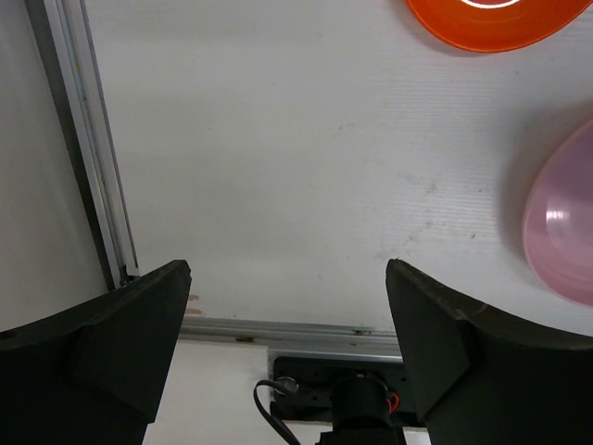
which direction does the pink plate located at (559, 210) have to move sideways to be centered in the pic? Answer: left
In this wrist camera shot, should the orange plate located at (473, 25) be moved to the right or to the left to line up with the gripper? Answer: left
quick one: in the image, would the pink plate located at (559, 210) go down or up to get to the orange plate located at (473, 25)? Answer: up
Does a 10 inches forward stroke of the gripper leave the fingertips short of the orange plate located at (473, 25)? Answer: no
